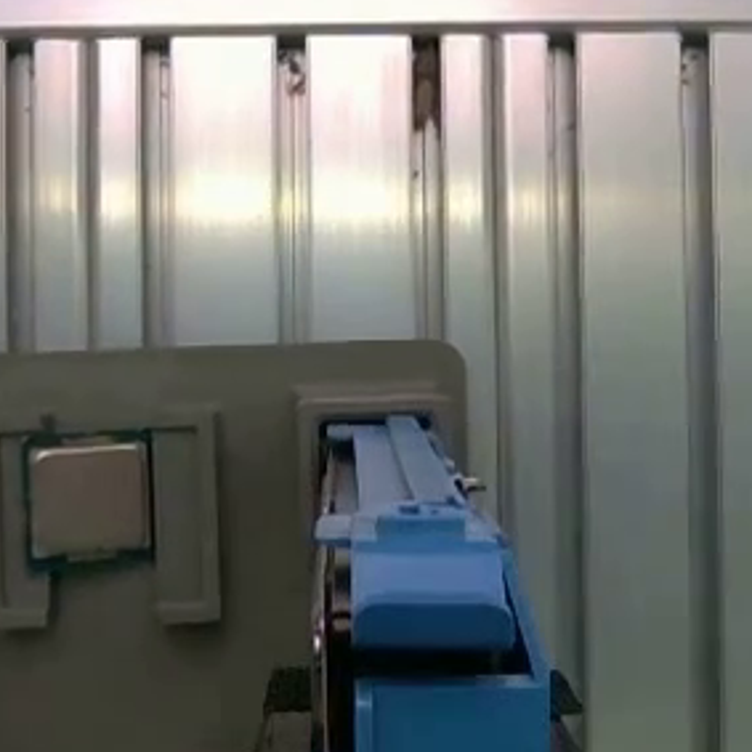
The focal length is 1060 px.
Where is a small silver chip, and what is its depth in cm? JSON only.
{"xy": [86, 482], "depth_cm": 29.0}
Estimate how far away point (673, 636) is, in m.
0.31
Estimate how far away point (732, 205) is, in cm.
31.3
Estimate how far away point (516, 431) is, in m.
0.31
